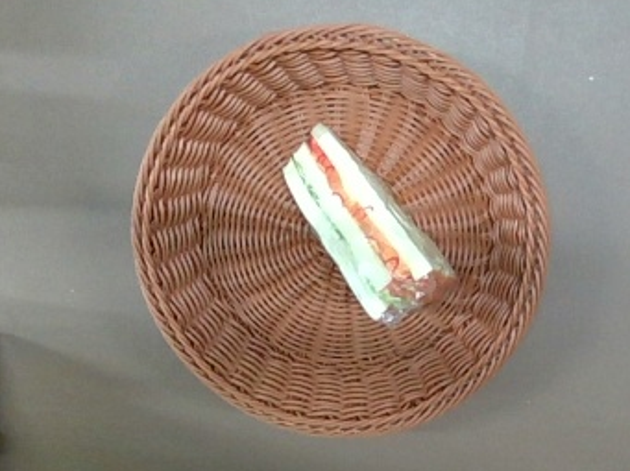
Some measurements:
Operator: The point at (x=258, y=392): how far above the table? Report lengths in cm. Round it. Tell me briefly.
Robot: It's 5 centimeters up.
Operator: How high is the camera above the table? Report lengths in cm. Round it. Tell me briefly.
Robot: It's 55 centimeters up.
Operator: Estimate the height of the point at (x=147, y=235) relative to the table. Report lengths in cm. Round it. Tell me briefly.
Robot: It's 5 centimeters up.
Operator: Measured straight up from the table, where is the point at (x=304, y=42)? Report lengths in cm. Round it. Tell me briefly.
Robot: Its height is 6 centimeters.
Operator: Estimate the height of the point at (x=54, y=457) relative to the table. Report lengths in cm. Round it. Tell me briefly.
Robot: It's 0 centimeters up.
